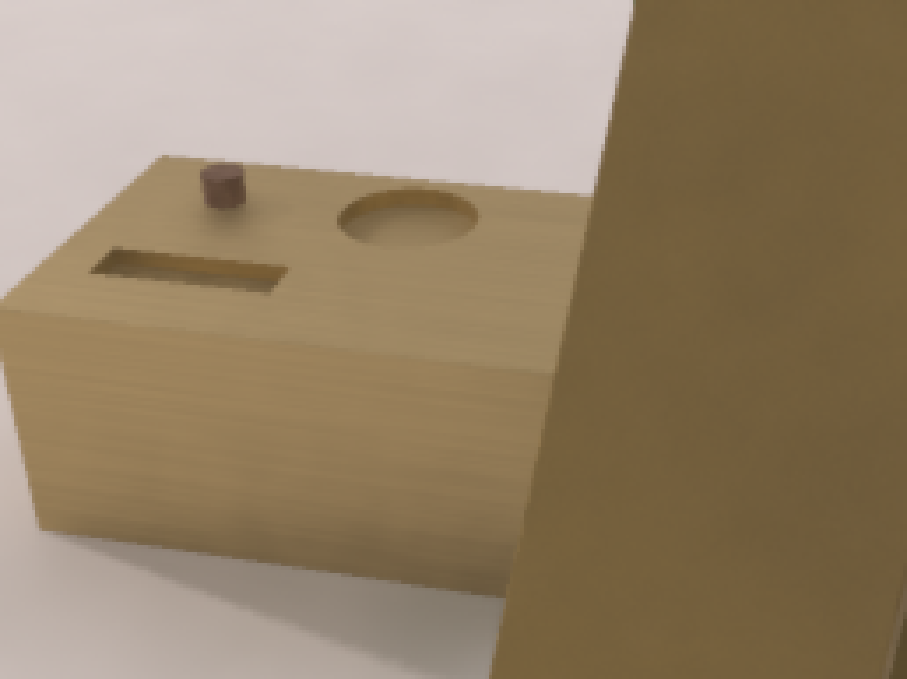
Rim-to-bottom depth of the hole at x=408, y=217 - 5 mm
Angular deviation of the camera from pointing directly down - 61°
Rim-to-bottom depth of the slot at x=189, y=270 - 4 mm
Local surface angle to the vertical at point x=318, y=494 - 0°
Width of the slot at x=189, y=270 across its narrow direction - 14 mm
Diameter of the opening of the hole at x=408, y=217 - 35 mm
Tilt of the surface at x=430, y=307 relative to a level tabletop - 0°
